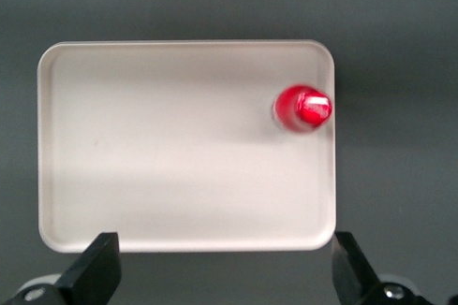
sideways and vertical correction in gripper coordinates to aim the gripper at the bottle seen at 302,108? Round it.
Right: 6cm and up: 4cm
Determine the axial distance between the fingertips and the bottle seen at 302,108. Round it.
16cm
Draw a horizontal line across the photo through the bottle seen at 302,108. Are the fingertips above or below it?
Below
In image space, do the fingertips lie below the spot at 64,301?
No
